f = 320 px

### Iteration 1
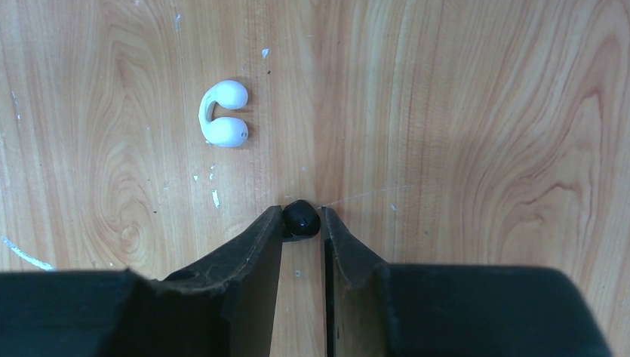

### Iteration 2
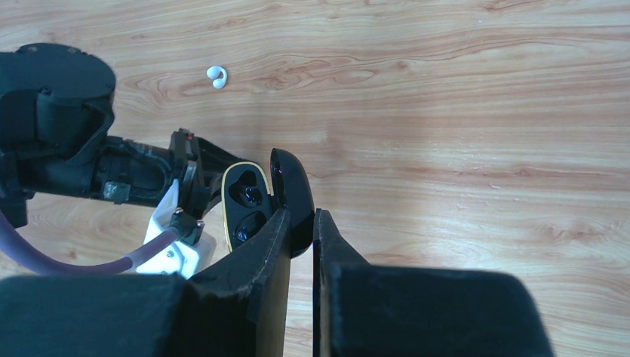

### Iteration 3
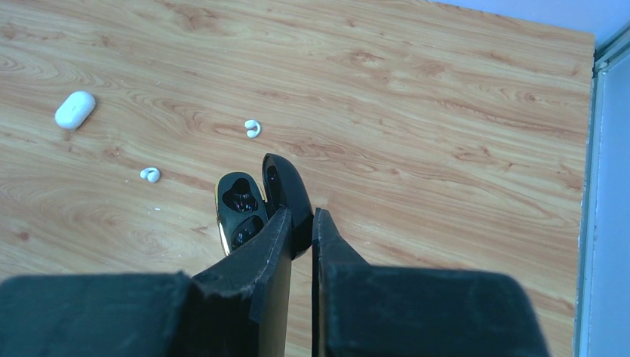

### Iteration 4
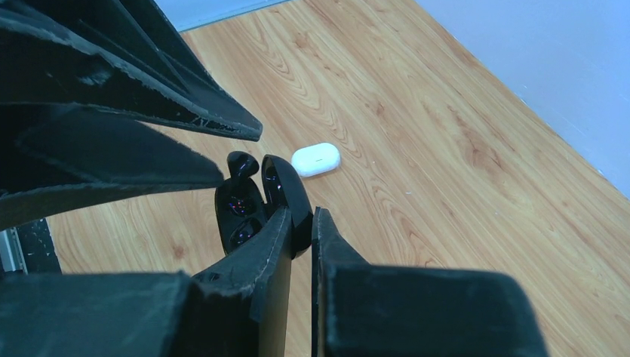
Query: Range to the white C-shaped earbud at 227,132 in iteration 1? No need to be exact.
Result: 13cm.
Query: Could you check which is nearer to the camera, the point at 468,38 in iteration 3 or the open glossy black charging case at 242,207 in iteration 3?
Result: The open glossy black charging case at 242,207 in iteration 3.
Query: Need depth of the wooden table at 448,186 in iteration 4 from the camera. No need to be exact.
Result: 46cm.
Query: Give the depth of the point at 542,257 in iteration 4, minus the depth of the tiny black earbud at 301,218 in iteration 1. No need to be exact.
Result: 28cm.
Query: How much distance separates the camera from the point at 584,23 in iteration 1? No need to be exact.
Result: 13cm.
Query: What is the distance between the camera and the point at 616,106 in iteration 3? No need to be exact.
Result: 50cm.
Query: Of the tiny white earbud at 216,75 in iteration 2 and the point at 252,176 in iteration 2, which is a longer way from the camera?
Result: The tiny white earbud at 216,75 in iteration 2.
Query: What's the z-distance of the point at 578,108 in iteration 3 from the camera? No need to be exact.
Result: 50cm.
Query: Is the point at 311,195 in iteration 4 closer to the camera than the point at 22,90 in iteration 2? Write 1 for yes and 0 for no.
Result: 0
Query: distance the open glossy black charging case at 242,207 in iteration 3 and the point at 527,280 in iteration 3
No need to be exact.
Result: 44cm.
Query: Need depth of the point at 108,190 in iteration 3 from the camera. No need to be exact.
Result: 48cm.
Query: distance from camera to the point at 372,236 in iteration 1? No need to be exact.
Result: 15cm.
